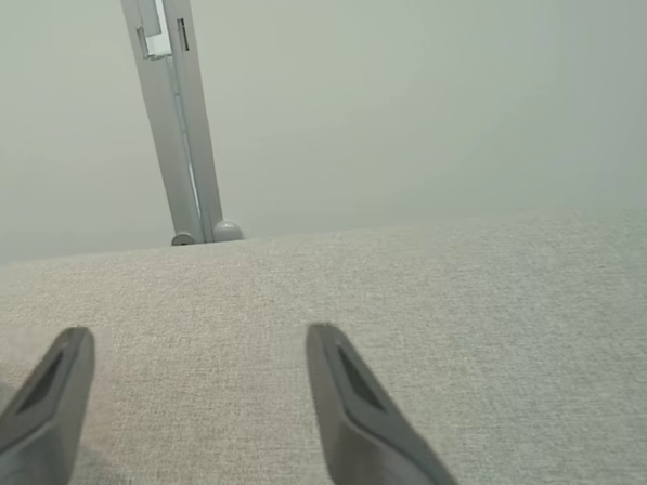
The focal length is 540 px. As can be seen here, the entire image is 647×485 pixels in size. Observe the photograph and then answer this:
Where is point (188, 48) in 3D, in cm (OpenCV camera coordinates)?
(-14.3, -20.7, 56.9)

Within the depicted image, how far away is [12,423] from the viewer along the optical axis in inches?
2.81

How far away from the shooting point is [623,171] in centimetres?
68.2

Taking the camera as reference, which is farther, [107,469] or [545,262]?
[545,262]

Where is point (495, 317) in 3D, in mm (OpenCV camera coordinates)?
(87, 40, 306)

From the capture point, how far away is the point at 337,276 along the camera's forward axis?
0.347 m

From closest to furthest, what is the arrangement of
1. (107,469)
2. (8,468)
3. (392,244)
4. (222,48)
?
1. (8,468)
2. (107,469)
3. (392,244)
4. (222,48)

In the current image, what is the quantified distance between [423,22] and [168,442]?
500 millimetres

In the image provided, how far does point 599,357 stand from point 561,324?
0.026 metres

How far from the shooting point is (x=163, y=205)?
0.643m

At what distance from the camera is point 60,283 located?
0.359 m

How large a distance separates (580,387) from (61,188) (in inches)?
22.74

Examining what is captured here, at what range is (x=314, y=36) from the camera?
0.580m

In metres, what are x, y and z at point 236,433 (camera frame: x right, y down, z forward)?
(-0.037, 0.086, 0.231)

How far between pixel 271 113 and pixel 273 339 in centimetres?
37.8

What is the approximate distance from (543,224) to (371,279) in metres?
0.130

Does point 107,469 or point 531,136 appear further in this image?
point 531,136

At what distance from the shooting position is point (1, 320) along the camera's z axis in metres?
0.315

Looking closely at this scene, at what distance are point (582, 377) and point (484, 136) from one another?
420 mm

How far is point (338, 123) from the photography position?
625mm

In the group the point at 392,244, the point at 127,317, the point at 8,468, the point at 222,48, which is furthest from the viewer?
the point at 222,48

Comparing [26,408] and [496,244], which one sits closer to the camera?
[26,408]

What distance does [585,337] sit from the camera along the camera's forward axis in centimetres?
29.1
